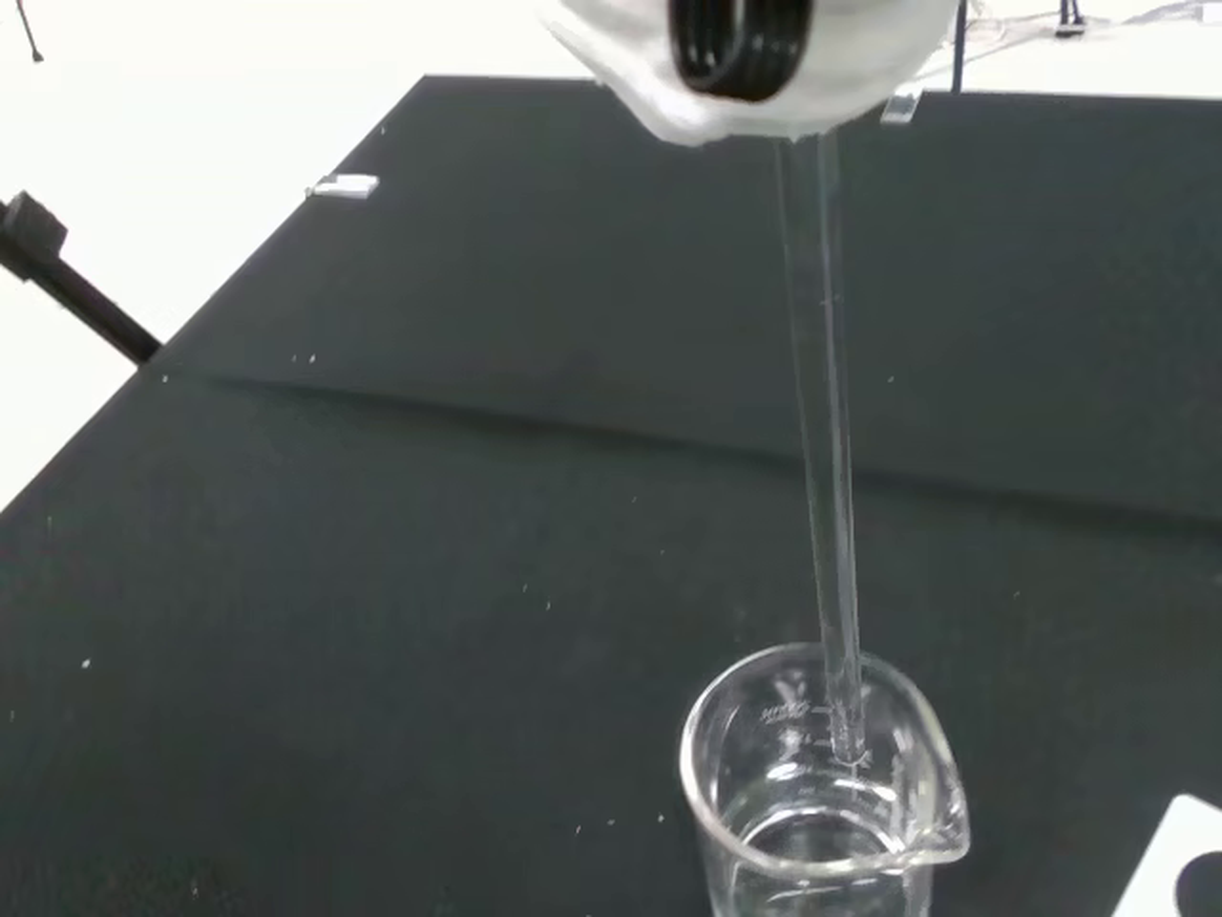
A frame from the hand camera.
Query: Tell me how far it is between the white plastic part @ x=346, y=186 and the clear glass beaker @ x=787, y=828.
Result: 0.528 m
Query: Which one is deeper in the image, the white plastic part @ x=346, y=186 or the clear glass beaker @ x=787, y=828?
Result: The white plastic part
